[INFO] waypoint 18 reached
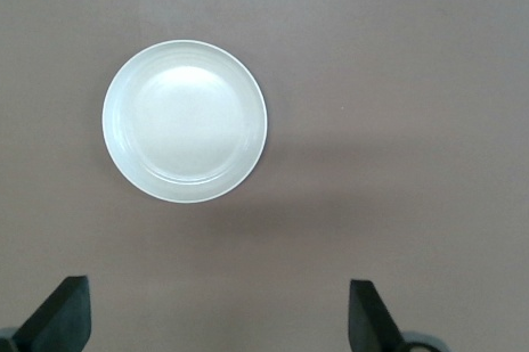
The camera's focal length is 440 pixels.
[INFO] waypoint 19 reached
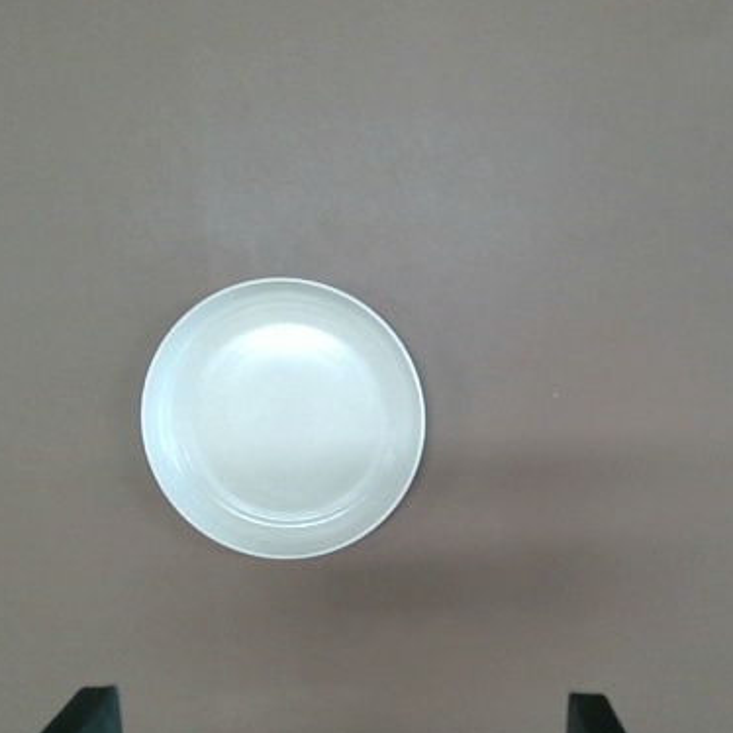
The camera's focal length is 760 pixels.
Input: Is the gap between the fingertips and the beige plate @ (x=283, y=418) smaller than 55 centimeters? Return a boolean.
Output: true
